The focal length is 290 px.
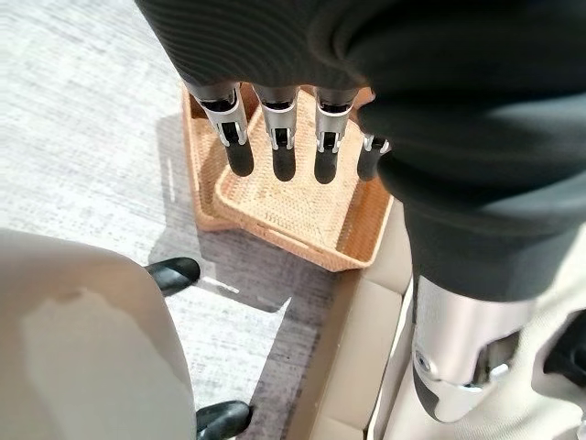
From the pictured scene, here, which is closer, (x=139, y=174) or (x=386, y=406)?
(x=386, y=406)

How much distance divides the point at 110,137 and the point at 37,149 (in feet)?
0.40

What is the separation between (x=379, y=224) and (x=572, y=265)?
247mm

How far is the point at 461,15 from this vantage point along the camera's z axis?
1.55 inches

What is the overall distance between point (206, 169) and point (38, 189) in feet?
0.96

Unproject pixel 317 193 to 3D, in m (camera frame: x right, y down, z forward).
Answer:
(0.033, -0.082, 0.553)

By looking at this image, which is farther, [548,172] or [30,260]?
[30,260]

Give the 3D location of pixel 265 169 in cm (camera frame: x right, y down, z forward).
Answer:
(-6.4, -12.3, 52.0)

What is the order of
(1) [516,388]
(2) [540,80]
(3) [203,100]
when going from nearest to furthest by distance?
(2) [540,80] < (3) [203,100] < (1) [516,388]

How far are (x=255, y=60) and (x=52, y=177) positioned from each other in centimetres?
63.0

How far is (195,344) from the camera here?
55.8 centimetres

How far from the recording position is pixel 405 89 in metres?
0.05

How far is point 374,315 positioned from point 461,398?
1.259ft

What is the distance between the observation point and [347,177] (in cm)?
58.1

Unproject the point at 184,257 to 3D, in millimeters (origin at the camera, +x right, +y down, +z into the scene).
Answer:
(-232, 43, 564)

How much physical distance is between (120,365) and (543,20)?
22.5 cm

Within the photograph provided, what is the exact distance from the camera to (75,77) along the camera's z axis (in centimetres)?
55.0

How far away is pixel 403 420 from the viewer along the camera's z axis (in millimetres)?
372

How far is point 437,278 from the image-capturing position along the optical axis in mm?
62

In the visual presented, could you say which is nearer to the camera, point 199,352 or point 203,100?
point 203,100

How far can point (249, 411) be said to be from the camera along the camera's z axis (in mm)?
565

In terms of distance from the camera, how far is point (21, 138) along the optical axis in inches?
20.03

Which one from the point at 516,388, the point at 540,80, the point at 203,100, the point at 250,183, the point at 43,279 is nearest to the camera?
the point at 540,80
